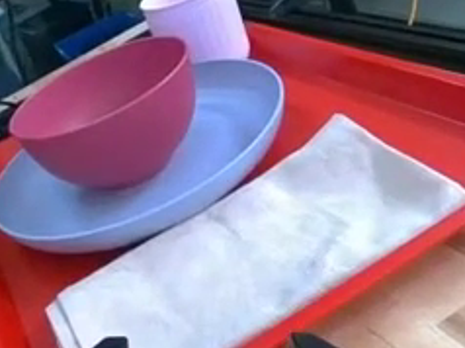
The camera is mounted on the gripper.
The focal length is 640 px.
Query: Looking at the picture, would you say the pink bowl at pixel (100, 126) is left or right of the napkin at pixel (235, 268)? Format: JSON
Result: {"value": "left"}
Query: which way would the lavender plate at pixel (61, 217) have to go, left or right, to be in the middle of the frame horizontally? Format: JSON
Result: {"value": "right"}
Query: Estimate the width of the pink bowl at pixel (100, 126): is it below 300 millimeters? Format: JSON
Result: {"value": true}
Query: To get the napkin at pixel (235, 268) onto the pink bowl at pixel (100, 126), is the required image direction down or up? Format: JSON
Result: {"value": "up"}
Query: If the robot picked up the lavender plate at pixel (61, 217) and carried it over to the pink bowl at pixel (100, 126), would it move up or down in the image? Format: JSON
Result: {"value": "up"}
